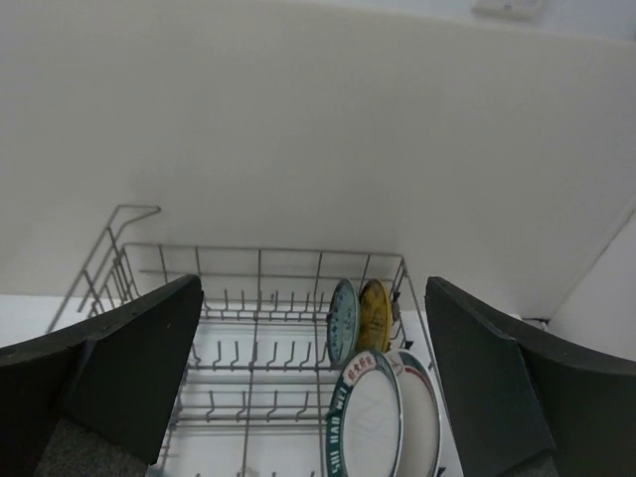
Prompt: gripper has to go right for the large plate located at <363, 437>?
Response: Yes.

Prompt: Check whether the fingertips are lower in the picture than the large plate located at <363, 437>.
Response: No.

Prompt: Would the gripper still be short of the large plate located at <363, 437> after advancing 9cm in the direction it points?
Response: No.

